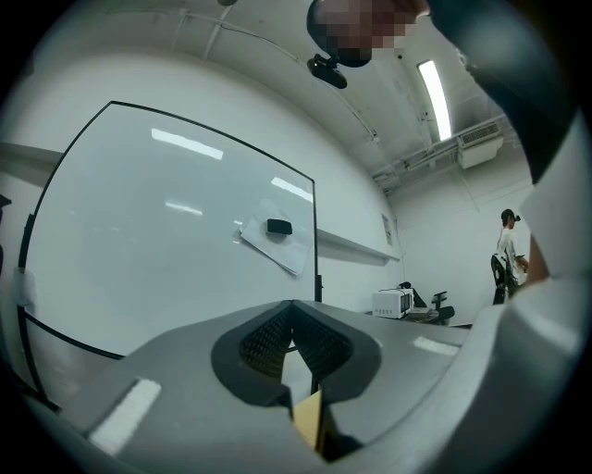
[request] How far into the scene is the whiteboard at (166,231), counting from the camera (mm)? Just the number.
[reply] 324
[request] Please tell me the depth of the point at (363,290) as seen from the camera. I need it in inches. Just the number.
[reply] 58.0
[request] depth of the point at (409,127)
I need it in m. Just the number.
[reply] 1.647
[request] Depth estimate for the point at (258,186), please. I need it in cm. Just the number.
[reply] 57.5
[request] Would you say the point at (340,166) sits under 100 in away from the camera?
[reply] Yes
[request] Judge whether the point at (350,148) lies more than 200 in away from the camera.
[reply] No
